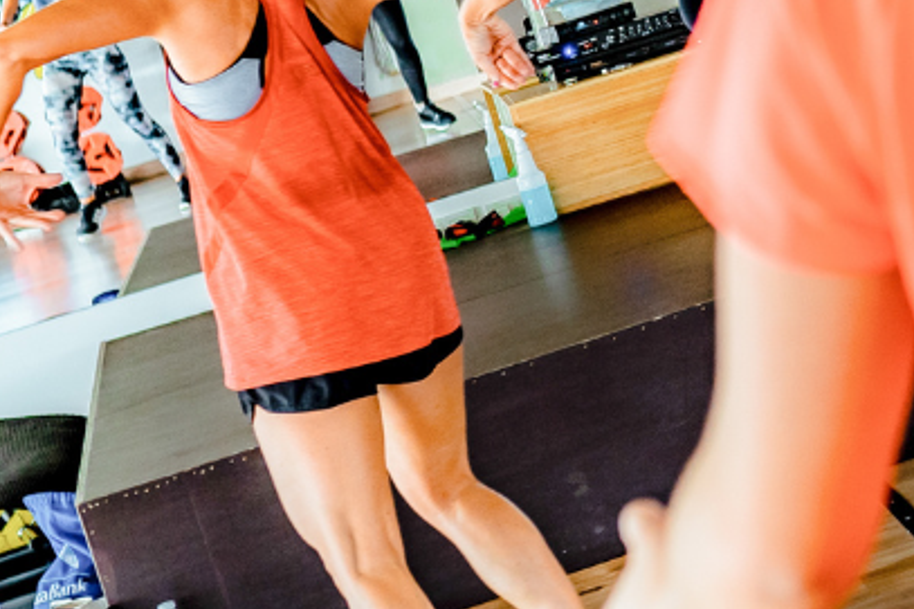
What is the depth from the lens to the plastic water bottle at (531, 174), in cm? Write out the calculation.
Opposite edges: (511, 125), (546, 225)
True size across the view ≈ 27.1 cm
Size in pixels = √((546 - 511)² + (225 - 125)²) = 106 px
Focal length ≈ 1990 px
Depth = focal length · true size / size in pixels = 1990 · 27.1 / 106 = 508.8 cm
